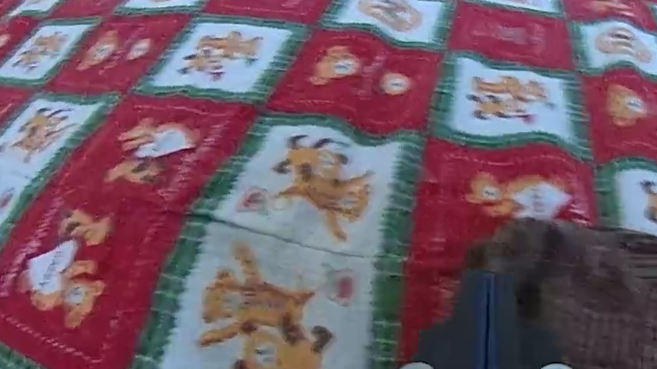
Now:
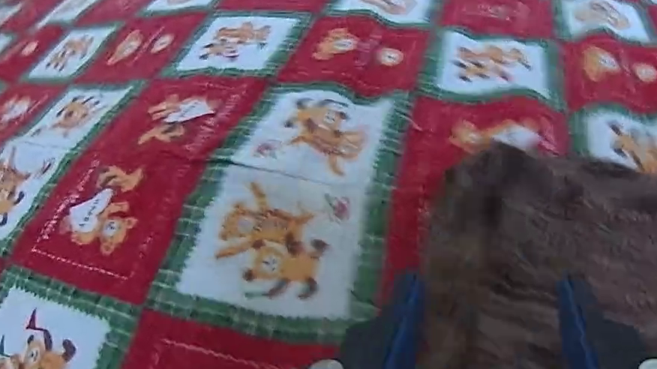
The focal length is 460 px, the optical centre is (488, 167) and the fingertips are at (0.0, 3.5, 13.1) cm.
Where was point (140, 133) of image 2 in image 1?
[109, 168]
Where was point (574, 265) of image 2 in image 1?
out of view
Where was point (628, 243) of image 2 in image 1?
out of view
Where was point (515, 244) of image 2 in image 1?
[554, 345]
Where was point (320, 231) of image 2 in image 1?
[322, 314]
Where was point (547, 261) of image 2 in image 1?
[589, 365]
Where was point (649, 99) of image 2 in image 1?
out of view
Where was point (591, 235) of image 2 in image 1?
[633, 328]
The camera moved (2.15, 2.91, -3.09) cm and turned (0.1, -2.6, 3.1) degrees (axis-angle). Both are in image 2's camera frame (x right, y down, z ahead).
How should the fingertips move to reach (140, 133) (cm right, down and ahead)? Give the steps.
Same point in image 1: (109, 168)
Lens distortion: too large to triangulate
Depth ≈ 20.5 cm
Right of the camera ≈ -19.7 cm
Down from the camera ≈ -1.9 cm
From the fingertips = (right, down, depth) − fingertips = (-19.7, -1.9, 20.5) − (0.0, 3.5, 13.1) = (-19.7, -5.4, 7.4) cm
Would closing now pinch that exact spot? no
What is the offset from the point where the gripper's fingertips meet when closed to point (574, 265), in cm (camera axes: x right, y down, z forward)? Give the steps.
Same point in image 1: out of view, so can't triangulate
Depth ≈ 16.7 cm
Right of the camera = (x − centre x) × depth ÷ focal length = (574 − 488) × 16.7 ÷ 460 = 3.1 cm
Down from the camera = (y − centre y) × depth ÷ focal length = (265 − 167) × 16.7 ÷ 460 = 3.6 cm
From the fingertips = (right, down, depth) − fingertips = (3.1, 3.6, 16.7) − (0.0, 3.5, 13.1) = (3.1, 0.1, 3.6) cm
Would closing now pinch that exact spot? no
